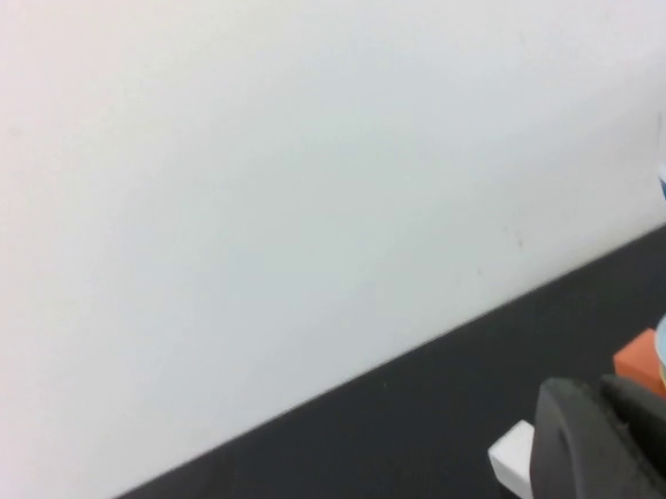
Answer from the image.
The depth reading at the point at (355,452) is 0.545 m.
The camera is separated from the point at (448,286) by 0.621 m.
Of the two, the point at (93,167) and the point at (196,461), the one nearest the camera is the point at (93,167).
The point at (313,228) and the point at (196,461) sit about 0.230 m from each other.
